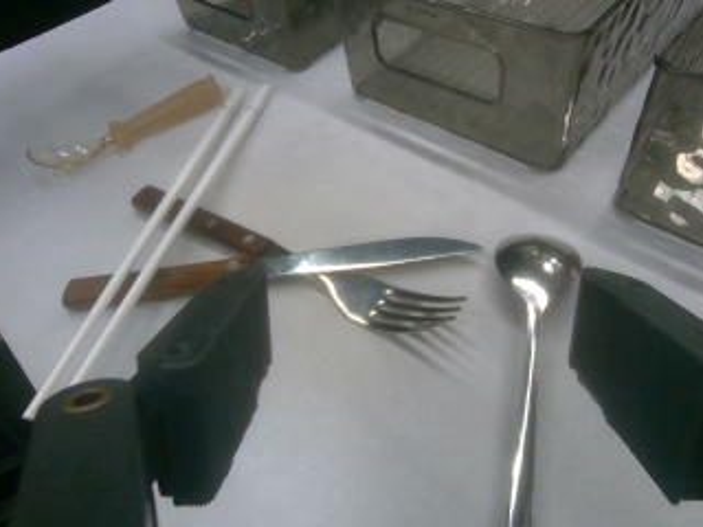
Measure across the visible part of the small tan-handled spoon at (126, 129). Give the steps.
Physical span ≈ 12.2 cm
Edges: (40, 164), (220, 92)
Span in pixels = √((220 - 40)² + (164 - 92)²) = 194 px
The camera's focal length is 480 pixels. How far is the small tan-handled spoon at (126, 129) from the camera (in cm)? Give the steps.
Distance from the camera = focal length × physical span / span in pixels = 480 × 12.2 / 194 = 30.2 cm
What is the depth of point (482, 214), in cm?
24.2
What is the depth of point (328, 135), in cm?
29.8
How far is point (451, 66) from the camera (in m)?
0.245
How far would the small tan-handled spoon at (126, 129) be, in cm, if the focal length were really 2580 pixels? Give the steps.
Distance from the camera = focal length × physical span / span in pixels = 2580 × 12.2 / 194 = 162.2 cm
